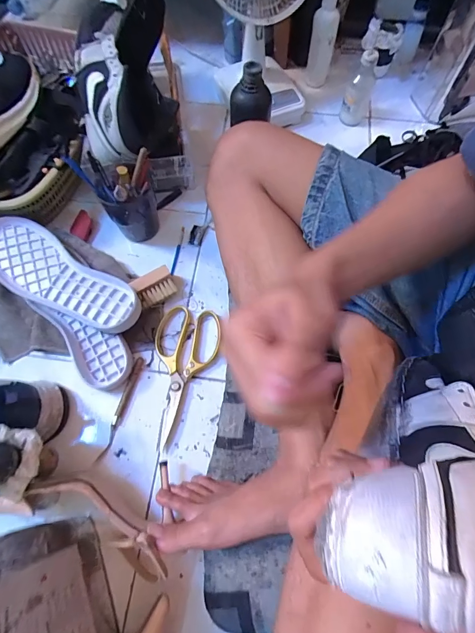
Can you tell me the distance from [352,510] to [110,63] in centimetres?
62.2

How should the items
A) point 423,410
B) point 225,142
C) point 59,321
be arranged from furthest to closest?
point 59,321, point 225,142, point 423,410

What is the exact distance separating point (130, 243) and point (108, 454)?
0.34m

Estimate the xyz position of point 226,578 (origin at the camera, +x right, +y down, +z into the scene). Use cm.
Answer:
(-1.2, 28.6, 37.1)

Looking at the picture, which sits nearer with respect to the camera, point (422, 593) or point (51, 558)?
point (422, 593)

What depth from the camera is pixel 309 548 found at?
0.21 metres

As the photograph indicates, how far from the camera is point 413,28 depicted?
0.75 meters

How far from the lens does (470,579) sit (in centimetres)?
13.8

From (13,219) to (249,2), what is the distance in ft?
1.72

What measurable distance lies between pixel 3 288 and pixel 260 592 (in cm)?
52.0

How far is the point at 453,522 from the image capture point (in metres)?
0.15

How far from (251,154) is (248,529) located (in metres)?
0.43

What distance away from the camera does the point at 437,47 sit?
0.71 meters

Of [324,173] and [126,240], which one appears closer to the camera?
[324,173]

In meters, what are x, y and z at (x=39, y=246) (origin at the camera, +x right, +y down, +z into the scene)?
(-0.305, -0.107, 0.522)

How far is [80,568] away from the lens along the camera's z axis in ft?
1.17

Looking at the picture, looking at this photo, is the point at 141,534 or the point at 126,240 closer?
the point at 141,534

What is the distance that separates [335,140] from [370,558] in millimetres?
766

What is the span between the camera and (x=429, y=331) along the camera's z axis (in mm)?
391

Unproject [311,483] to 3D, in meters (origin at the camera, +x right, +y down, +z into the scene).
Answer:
(0.050, 0.114, 0.231)

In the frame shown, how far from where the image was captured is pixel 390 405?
29.3cm

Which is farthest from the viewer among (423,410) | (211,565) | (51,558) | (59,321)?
(59,321)

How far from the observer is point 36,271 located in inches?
20.01
